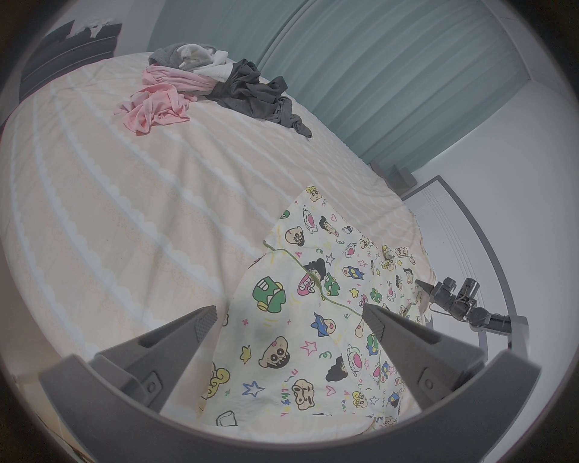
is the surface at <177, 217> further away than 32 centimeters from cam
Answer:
No.
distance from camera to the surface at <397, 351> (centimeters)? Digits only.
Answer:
5.1
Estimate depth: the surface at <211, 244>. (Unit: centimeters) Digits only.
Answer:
19.4
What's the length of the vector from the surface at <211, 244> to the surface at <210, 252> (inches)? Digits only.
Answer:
0.5
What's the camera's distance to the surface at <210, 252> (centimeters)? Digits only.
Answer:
18.8
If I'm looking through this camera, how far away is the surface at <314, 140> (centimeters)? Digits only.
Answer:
64.4
